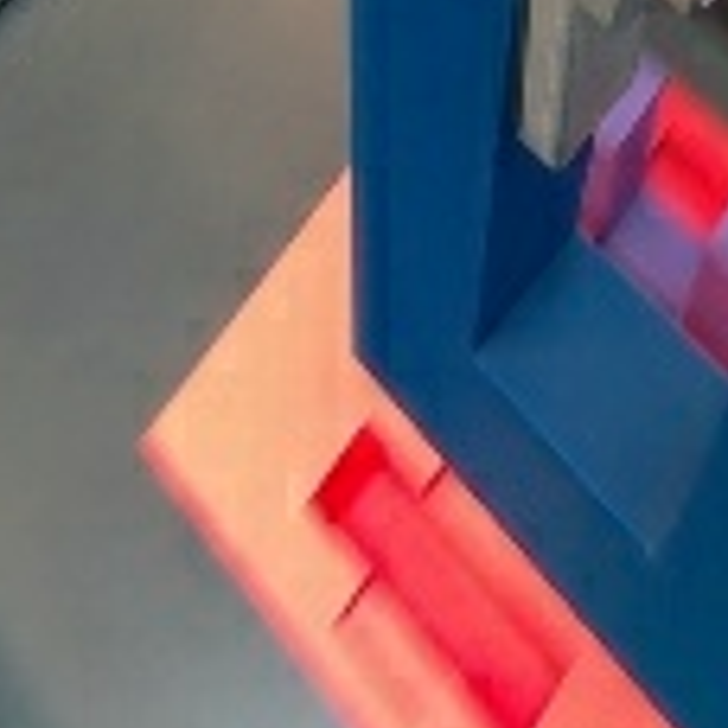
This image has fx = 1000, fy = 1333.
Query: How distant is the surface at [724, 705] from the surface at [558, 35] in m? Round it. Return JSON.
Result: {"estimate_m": 0.09}
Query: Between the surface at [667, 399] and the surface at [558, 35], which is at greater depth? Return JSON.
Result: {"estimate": "surface at [667, 399]"}
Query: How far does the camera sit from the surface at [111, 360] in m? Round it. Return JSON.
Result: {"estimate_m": 0.47}
